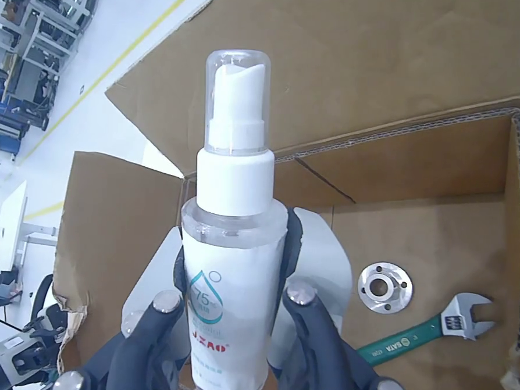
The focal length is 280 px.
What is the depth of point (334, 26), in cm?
14.4
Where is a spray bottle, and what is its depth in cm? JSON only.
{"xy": [230, 286], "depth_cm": 10.1}
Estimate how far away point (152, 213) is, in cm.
30.8
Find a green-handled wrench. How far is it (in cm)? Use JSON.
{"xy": [421, 334], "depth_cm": 27.2}
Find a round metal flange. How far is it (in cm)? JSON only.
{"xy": [386, 287], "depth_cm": 31.1}
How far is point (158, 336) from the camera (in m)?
0.078
